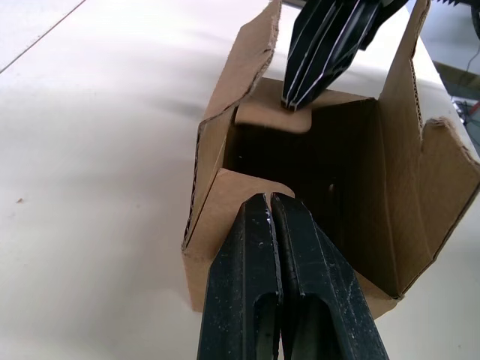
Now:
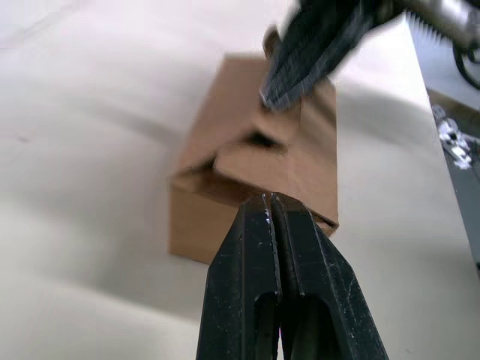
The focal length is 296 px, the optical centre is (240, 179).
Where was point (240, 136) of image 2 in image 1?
moved
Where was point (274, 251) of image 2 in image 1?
on the gripper
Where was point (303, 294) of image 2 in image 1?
on the gripper
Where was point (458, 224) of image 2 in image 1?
out of view
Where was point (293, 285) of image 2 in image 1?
on the gripper
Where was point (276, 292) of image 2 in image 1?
on the gripper
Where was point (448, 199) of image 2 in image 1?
out of view
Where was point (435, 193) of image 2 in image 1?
hidden
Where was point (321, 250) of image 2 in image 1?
on the gripper
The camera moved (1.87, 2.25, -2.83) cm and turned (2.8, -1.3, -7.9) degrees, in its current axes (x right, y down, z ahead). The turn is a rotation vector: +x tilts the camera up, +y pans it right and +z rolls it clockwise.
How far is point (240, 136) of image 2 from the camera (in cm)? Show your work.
In image 1: it moved, so can't triangulate
Depth by eye ≈ 11.6 cm
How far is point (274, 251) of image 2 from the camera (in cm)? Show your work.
In image 1: it moves with the camera, so can't triangulate
Depth by eye ≈ 6.5 cm
